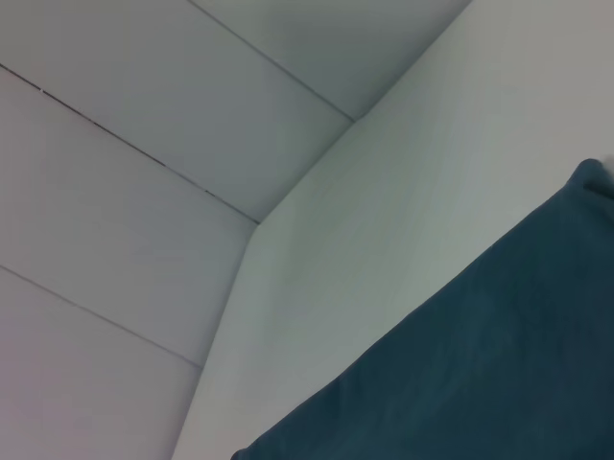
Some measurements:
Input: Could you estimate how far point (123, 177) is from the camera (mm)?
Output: 1186 mm
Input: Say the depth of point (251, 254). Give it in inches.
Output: 49.0 in
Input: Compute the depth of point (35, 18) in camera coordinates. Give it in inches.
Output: 41.5 in
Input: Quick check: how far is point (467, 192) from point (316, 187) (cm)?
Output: 52.6 cm
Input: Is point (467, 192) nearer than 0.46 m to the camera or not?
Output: nope
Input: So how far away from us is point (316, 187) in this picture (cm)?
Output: 108.5 cm
